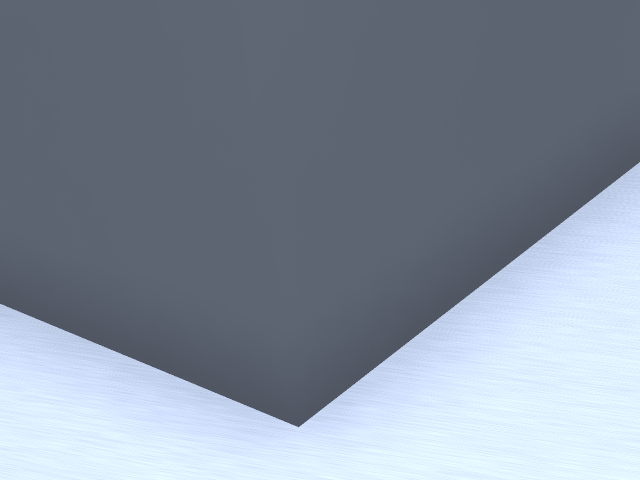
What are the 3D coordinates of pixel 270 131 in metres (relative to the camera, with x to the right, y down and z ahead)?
(-0.014, -0.031, 0.388)

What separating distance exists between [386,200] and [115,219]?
90mm

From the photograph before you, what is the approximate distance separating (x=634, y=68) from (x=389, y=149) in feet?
0.532

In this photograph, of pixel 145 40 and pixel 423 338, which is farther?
pixel 423 338

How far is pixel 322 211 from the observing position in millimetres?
415

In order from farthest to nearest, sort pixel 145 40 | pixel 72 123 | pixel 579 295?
pixel 579 295 → pixel 72 123 → pixel 145 40

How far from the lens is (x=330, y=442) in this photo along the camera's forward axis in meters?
0.422

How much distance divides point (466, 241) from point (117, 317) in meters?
0.126

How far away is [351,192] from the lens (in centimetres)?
42.4

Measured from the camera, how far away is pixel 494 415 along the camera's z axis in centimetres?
42.5

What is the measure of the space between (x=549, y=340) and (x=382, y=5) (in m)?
0.129

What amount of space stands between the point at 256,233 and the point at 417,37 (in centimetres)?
8.5

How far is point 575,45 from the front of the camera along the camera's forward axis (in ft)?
1.673

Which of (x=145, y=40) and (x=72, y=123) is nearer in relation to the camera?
(x=145, y=40)

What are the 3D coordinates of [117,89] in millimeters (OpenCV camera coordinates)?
(-62, -46, 418)

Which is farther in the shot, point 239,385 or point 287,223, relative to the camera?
point 239,385

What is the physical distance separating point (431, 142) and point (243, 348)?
93mm

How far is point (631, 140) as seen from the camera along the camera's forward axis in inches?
22.17

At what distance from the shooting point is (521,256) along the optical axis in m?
0.513

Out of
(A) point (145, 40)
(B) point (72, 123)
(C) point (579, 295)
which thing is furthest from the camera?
(C) point (579, 295)

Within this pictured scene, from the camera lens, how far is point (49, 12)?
424 mm

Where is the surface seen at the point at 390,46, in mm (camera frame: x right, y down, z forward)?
(22, -60, 423)

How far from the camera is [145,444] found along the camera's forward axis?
432 millimetres
